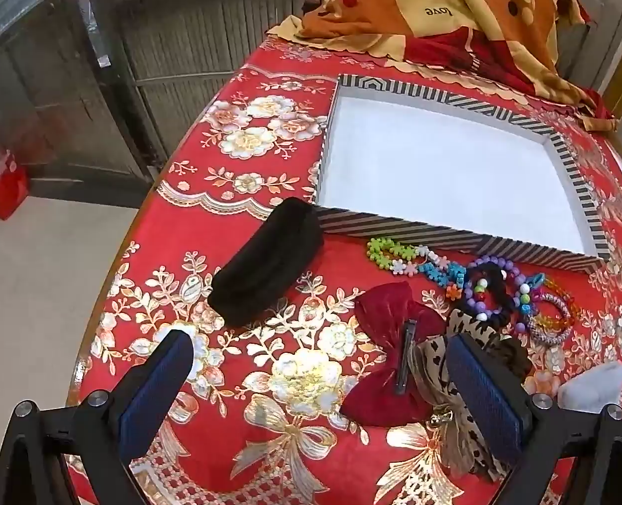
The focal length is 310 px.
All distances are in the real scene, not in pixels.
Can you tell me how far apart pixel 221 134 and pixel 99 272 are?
122.8 cm

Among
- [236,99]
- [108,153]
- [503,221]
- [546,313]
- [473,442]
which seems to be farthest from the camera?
[108,153]

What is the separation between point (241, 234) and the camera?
0.891ft

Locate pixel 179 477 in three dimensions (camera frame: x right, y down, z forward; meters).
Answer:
(-0.100, 0.168, 0.169)

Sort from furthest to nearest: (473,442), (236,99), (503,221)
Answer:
1. (236,99)
2. (503,221)
3. (473,442)

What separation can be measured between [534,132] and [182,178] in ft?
1.56

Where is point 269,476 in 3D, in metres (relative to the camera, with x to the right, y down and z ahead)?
(-0.030, 0.158, 0.173)

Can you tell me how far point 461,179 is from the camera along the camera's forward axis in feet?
0.99

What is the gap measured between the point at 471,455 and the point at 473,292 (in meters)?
0.14

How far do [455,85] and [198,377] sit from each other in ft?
1.78

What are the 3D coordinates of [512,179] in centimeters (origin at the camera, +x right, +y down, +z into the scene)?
(24.5, -8.9, 30.7)

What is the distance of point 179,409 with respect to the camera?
0.20m

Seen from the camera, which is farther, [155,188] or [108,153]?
[108,153]

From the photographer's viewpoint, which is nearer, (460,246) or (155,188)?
(460,246)

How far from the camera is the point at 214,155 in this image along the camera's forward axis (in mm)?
321

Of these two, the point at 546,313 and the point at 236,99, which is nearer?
the point at 546,313

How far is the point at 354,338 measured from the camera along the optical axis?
22.5 cm

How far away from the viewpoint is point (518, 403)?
0.206 feet

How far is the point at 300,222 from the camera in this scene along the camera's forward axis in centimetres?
22.3

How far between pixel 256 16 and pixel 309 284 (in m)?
0.81

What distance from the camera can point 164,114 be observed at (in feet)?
3.38

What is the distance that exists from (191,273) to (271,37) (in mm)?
490

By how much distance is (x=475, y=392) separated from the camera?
0.272ft
